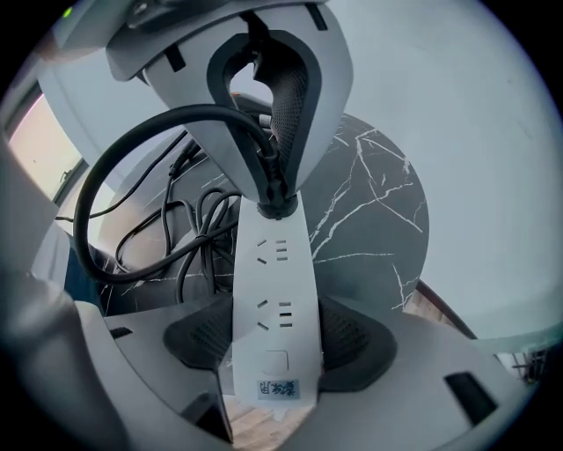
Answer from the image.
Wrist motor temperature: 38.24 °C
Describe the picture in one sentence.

A white power strip sits between two dark gripper fingers at the bottom, while a second gripper at the top is at a black plug and cable, above a dark round surface with white veins.

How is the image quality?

Fairly clear, slightly soft, with dark fisheye corners.

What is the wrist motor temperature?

The wrist motor temperature is 38.24 °C.

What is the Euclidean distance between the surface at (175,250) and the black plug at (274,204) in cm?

13.1 cm

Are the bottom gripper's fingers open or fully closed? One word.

Open

